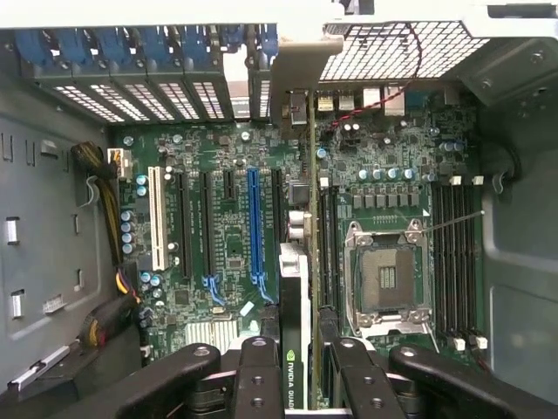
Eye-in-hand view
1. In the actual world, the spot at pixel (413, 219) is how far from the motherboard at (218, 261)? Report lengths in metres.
0.177 m
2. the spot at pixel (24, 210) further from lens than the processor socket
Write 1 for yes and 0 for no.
0
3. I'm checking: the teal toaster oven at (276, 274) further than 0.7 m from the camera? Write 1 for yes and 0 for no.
I don't see the teal toaster oven anywhere in the frame.
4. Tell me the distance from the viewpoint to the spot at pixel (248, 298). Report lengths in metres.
0.300 m
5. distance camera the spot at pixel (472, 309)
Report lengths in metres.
0.310 m
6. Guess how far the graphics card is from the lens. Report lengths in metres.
0.133 m
